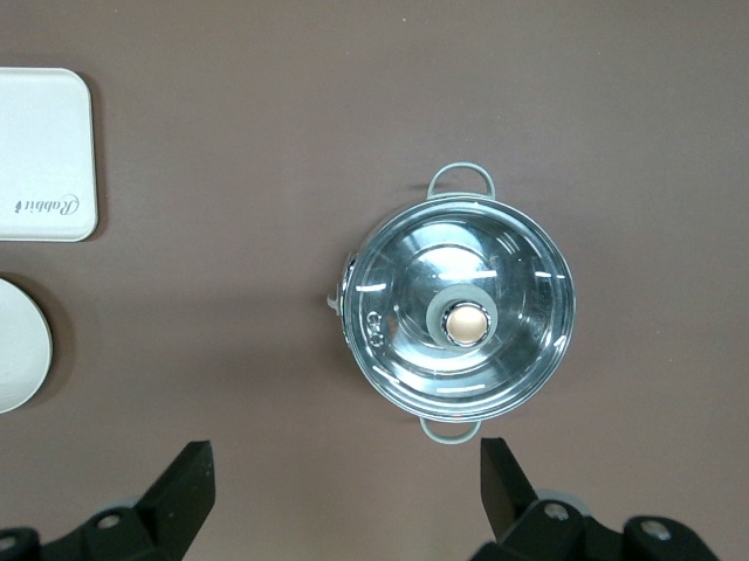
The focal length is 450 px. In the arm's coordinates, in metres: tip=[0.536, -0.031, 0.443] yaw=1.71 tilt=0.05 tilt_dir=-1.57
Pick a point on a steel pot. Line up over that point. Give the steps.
Steel pot: pixel (453, 300)
Where the gripper would land: (380, 297)
Error right in the image ≈ 0.072 m
Error up in the image ≈ 0.013 m
Image right, in the arm's axes = (cos(yaw), sin(yaw)) = (cos(1.71), sin(1.71)) = (-0.139, 0.990)
Image up, in the arm's axes = (-sin(yaw), cos(yaw)) = (-0.990, -0.139)
Move = error right × image right + error up × image up = 0.072 × (-0.139, 0.990) + 0.013 × (-0.990, -0.139) = (-0.023, 0.069) m
New position = tip + move = (0.536, -0.031) + (-0.023, 0.069) = (0.513, 0.038) m
Distance to move = √((-0.023)² + 0.069²) = 0.073 m
Lined up to begin with (within 0.02 m)? 0.073 ≥ 0.02, so no
